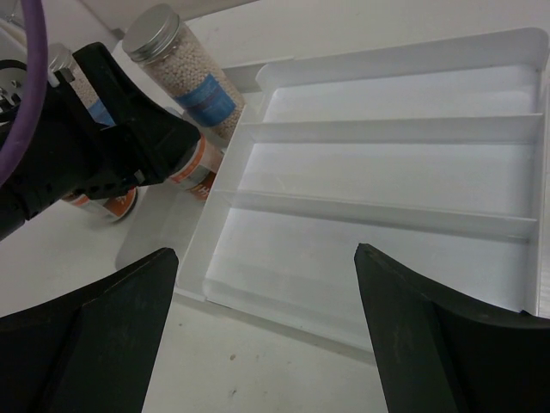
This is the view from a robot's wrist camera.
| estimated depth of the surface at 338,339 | 0.255 meters |
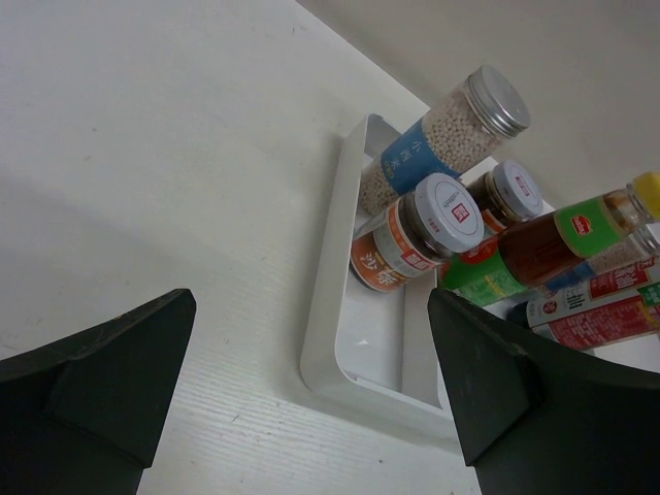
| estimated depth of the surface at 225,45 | 0.377 meters |
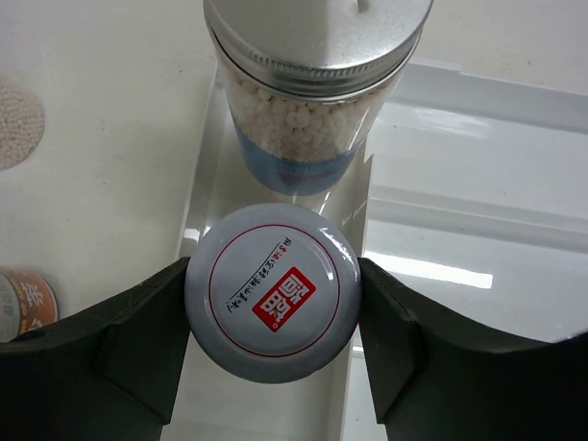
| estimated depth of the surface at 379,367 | 0.107 meters |
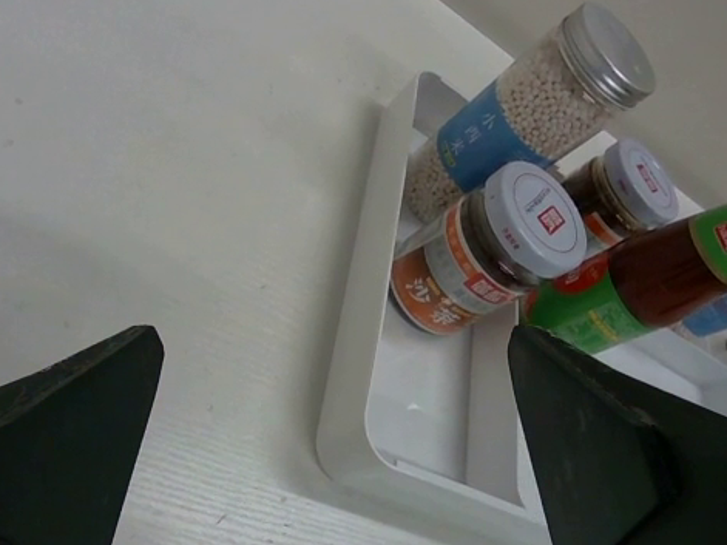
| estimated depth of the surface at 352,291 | 0.318 meters |
